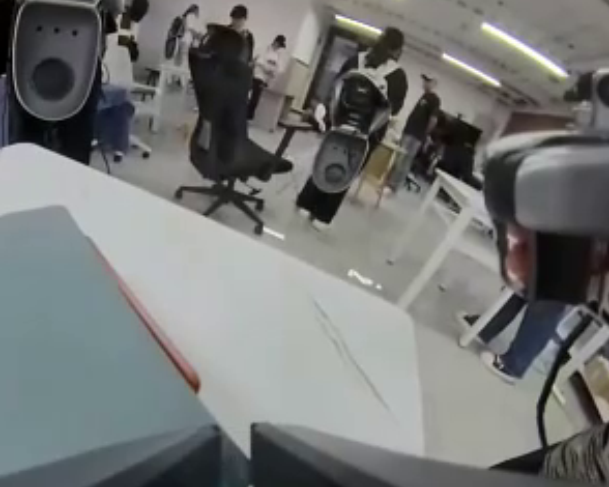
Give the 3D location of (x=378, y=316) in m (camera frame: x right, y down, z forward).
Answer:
(0.093, 0.088, 0.390)

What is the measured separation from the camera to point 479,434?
144.9 cm

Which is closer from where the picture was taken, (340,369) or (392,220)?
(340,369)

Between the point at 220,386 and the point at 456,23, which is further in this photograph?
the point at 456,23

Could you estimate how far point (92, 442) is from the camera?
86mm

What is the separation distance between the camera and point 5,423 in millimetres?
66

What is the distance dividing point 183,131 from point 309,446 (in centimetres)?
396.8

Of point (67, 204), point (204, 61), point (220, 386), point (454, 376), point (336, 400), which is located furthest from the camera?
point (454, 376)

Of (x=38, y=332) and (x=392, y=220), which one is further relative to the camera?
(x=392, y=220)

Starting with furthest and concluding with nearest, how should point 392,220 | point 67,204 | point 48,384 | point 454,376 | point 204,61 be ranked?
point 392,220 → point 454,376 → point 204,61 → point 67,204 → point 48,384

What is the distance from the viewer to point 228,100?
57.87 inches

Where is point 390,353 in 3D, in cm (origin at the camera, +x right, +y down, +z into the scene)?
(9.8, 11.9, 33.9)

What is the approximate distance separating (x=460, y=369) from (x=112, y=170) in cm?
277.5

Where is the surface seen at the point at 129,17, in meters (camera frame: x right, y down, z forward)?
(-1.508, -2.216, 2.337)

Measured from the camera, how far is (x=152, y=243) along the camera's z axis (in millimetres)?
328

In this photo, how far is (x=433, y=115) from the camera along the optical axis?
162.77 inches

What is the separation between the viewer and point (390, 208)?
12.887 ft

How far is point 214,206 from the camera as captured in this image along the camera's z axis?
6.337ft

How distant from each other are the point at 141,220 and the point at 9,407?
310 millimetres

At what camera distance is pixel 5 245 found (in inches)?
4.59

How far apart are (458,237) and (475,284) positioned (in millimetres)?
1621

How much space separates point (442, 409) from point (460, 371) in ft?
1.282

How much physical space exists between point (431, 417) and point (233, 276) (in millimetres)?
1535
